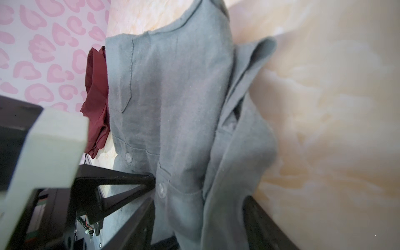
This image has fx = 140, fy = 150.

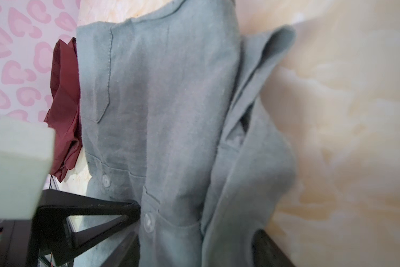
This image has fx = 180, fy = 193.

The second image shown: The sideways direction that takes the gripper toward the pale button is left.
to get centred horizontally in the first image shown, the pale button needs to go right.
